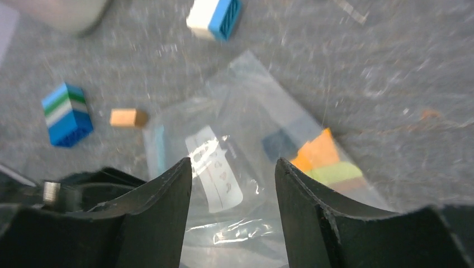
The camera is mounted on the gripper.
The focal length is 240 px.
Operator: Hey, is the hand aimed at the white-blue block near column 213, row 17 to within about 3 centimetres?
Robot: No
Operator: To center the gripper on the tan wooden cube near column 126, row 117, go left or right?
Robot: Left
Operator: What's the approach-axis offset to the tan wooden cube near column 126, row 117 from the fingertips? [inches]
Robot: 6.9 inches
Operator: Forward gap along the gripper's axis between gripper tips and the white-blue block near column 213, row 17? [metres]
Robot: 0.265 metres
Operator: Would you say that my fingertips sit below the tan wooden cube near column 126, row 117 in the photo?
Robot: Yes
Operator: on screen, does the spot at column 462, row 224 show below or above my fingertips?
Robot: Below
